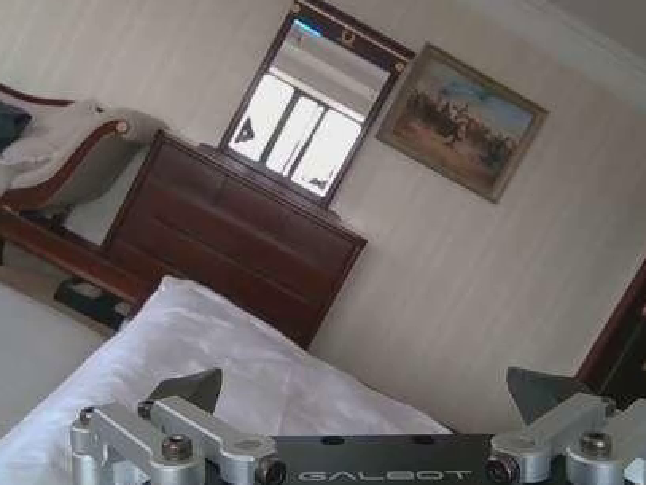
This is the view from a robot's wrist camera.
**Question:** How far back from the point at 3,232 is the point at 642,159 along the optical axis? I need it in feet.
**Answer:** 6.6

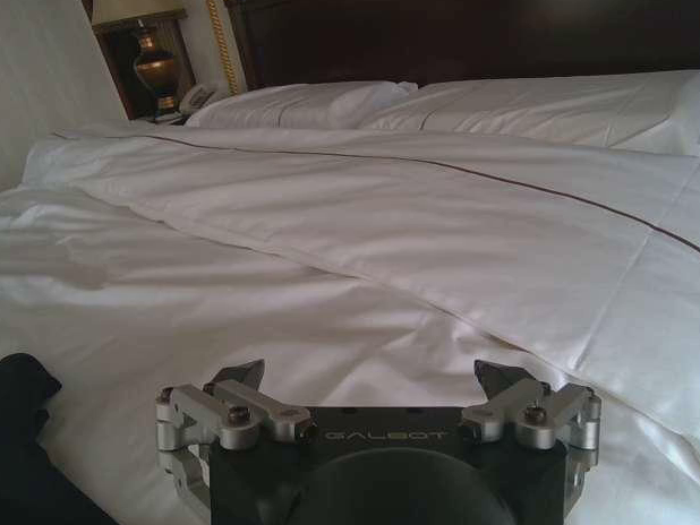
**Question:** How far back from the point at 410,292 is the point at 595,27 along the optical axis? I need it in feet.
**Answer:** 2.0

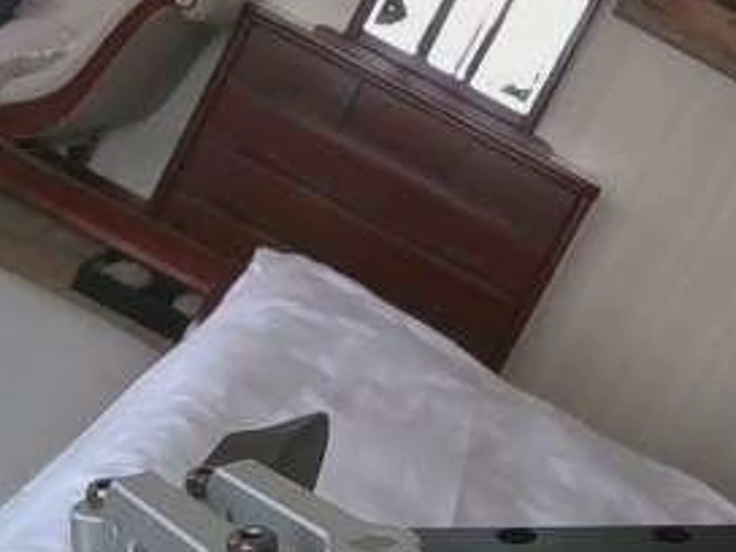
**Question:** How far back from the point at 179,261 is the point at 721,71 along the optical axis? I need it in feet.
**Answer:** 5.6

